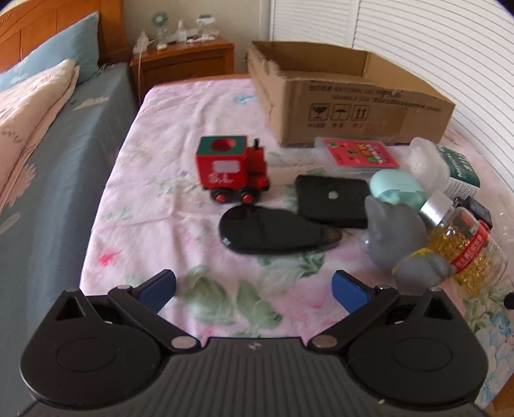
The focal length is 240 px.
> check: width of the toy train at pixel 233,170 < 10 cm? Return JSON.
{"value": true}
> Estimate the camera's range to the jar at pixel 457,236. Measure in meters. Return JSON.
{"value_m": 0.131}
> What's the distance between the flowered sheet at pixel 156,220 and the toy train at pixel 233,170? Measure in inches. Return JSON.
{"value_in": 2.9}
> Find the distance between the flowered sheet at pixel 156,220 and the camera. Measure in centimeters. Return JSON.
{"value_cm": 17.9}
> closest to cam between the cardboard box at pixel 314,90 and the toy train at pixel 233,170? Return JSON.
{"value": "toy train"}
